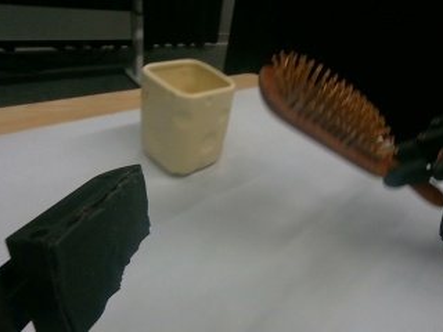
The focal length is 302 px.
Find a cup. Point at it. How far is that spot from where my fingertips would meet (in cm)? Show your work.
Where the fingertips would meet: at (291, 186), depth ≈ 11.4 cm
Cup: at (186, 115), depth ≈ 30.7 cm
Ahead = object depth - fingertip depth = 30.7 - 11.4 = 19.3 cm
Right of the fingertips ≈ -9.1 cm
Down from the fingertips ≈ -6.0 cm
Total distance = sqrt(ahead^2 + right^2 + down^2) = sqrt(19.3^2 + (-9.1)^2 + (-6.0)^2) = 22.2 cm
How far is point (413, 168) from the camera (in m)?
0.268
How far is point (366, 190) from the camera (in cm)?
44.1
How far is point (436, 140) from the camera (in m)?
0.278
